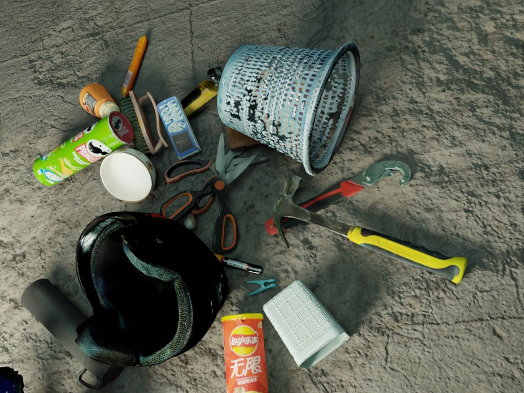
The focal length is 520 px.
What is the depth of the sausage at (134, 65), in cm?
118.4
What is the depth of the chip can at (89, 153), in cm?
108.8
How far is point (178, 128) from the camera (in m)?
1.049
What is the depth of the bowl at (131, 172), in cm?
105.8
